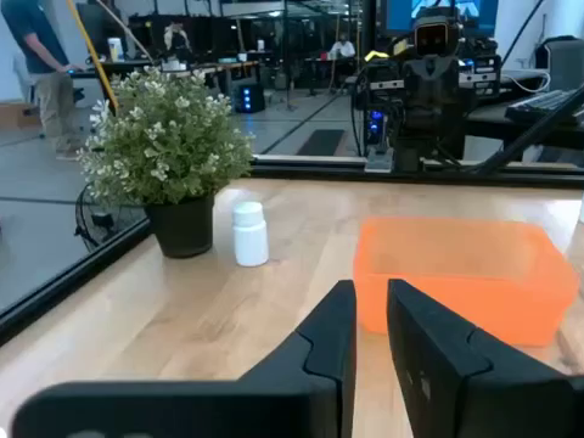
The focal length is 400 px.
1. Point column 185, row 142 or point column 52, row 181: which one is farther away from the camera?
Point column 52, row 181.
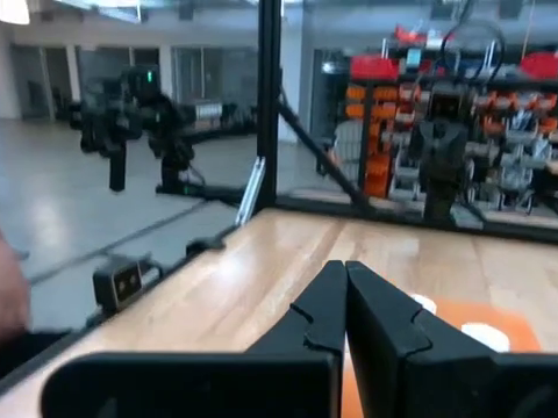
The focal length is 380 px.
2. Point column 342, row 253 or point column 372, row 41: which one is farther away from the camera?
Point column 372, row 41.
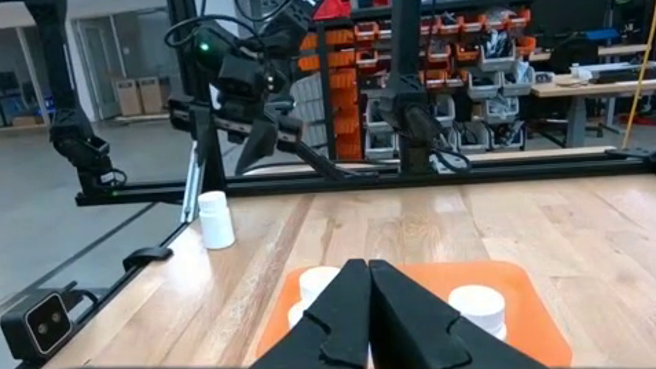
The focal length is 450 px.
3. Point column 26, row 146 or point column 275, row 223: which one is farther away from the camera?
Point column 26, row 146.
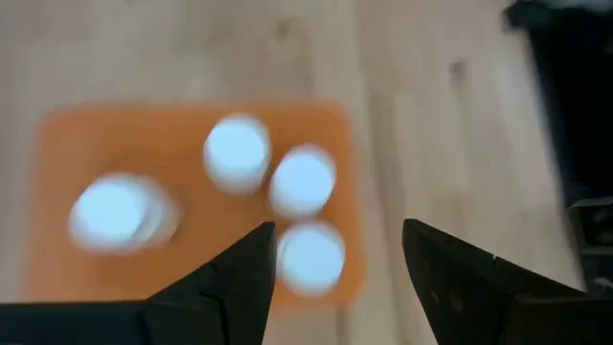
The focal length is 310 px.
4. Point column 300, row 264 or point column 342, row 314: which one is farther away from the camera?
Point column 342, row 314.
